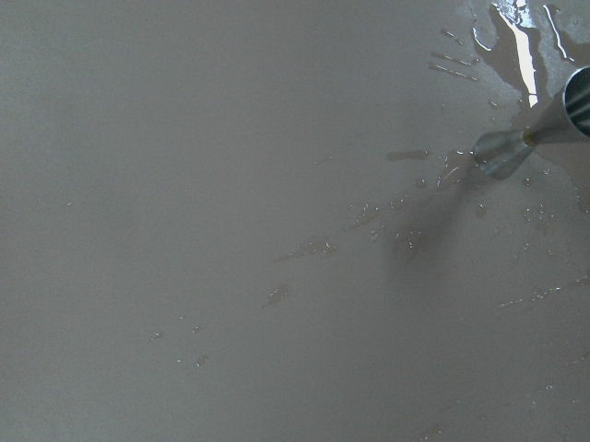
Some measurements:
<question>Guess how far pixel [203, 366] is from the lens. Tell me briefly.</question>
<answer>Roughly 13.1 inches from the viewpoint.</answer>
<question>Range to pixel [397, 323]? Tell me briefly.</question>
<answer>About 13.6 inches.</answer>
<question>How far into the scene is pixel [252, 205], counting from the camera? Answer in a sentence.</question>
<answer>It's roughly 13.7 inches from the lens.</answer>
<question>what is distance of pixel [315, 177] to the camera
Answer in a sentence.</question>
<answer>I'd estimate 13.9 inches.</answer>
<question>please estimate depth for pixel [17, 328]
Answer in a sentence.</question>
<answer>I'd estimate 12.9 inches.</answer>
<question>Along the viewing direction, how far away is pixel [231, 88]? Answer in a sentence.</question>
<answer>Its depth is about 14.1 inches.</answer>
